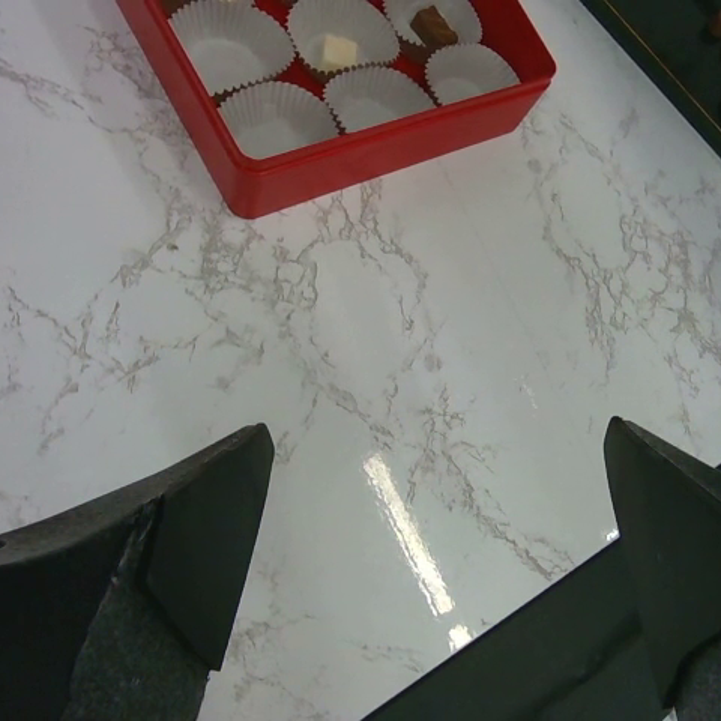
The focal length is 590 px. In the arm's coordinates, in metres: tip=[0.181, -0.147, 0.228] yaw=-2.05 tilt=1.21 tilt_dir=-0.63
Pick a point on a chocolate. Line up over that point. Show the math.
Chocolate: at (430, 26)
Spot straight below the gripper: (307, 499)
Error right in the picture ≈ 0.069 m
Error up in the picture ≈ 0.354 m
Picture right, in the arm's axes = (cos(yaw), sin(yaw)) = (cos(-2.05), sin(-2.05)) = (-0.461, -0.887)
Picture up, in the arm's axes = (-sin(yaw), cos(yaw)) = (0.887, -0.461)
Move = error right · picture right + error up · picture up = 0.069 · (-0.461, -0.887) + 0.354 · (0.887, -0.461) = (0.282, -0.224) m
Goal = tip + move = (0.181, -0.147) + (0.282, -0.224) = (0.463, -0.371) m
Length of the move = √(0.282² + (-0.224)²) = 0.360 m
Already lined up (within 0.02 m)? 0.360 ≥ 0.02, so no
